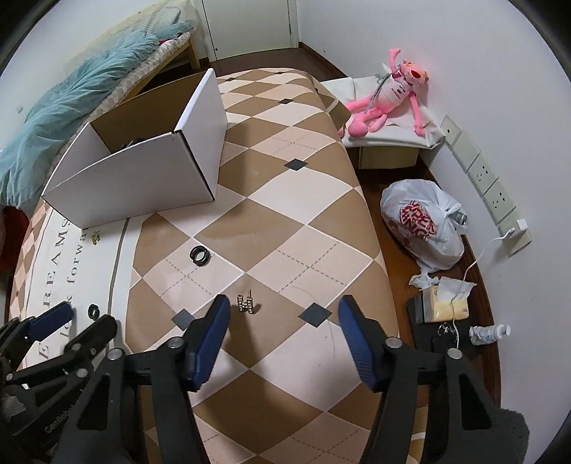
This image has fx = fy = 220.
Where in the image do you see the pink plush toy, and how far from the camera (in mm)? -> x=389, y=96, 548 mm
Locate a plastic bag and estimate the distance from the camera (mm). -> x=425, y=228, 440 mm
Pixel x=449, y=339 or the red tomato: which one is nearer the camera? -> I can't find the red tomato in this picture.
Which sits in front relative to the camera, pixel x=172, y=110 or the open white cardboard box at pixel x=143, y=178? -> It's the open white cardboard box at pixel x=143, y=178.
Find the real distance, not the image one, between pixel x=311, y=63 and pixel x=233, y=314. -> It comes to 1936 mm.
